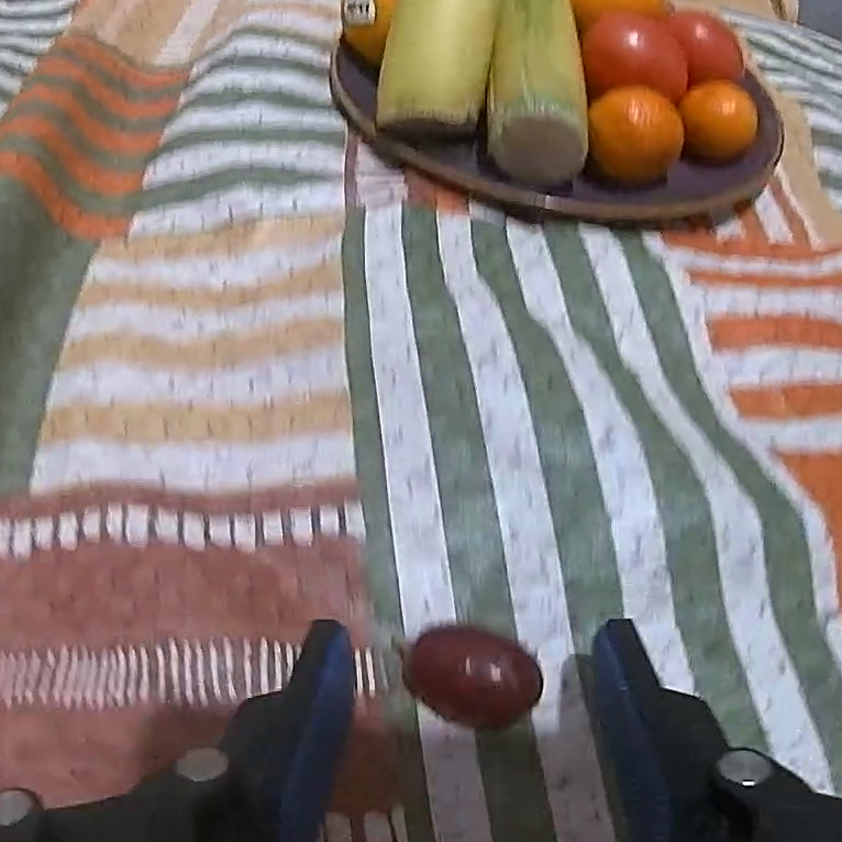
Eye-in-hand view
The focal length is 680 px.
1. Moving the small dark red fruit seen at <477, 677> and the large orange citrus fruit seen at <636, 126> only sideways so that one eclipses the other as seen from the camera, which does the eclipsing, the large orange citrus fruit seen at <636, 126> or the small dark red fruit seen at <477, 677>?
The small dark red fruit.
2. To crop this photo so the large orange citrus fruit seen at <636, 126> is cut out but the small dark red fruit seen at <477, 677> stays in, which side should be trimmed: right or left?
Right.
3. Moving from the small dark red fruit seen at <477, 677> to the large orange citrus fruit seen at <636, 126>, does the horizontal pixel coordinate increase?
Yes.
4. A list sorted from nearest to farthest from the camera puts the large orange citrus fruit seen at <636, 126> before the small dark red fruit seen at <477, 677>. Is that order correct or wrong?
Wrong.
